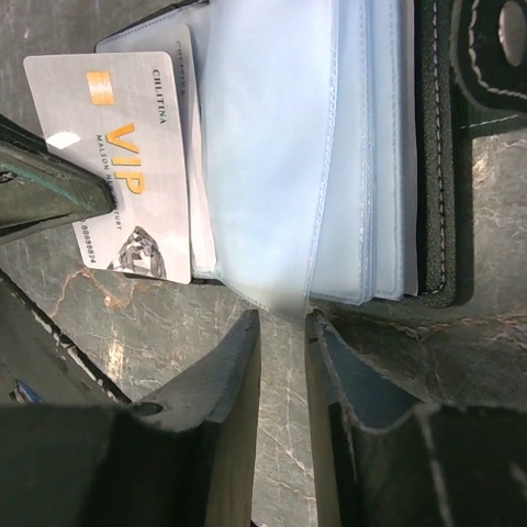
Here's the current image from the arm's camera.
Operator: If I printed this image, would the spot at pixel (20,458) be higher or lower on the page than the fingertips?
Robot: Lower
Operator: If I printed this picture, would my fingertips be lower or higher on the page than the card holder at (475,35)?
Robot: Lower
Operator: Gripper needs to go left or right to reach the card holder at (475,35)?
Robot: Right
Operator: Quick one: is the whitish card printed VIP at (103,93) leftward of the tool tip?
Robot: Yes
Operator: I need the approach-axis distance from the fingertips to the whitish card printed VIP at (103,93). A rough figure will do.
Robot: 0.07 metres
